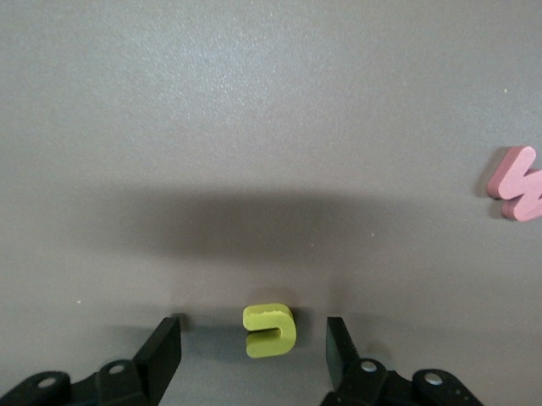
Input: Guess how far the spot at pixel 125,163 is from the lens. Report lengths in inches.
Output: The camera is 5.5 inches from the spot at pixel 125,163.
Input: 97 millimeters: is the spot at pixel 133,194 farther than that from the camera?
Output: yep
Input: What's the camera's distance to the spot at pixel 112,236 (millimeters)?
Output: The spot at pixel 112,236 sits about 145 millimeters away.
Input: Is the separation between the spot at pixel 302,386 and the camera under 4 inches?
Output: nope
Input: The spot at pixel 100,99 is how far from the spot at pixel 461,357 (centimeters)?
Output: That's roughly 21.3 centimeters.
